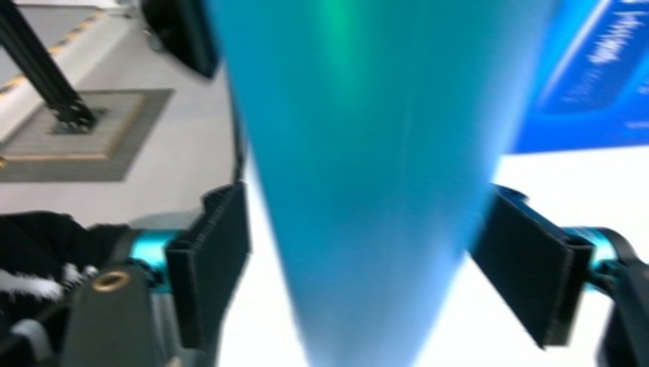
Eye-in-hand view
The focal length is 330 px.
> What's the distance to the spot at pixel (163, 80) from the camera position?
around 1974 mm
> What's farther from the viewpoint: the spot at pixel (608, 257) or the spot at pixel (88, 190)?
the spot at pixel (88, 190)
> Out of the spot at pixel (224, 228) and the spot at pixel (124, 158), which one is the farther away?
the spot at pixel (124, 158)
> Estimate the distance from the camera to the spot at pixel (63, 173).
around 1197 mm
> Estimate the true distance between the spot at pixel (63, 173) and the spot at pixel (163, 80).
around 969 mm
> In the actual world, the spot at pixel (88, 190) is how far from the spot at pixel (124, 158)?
around 212 mm
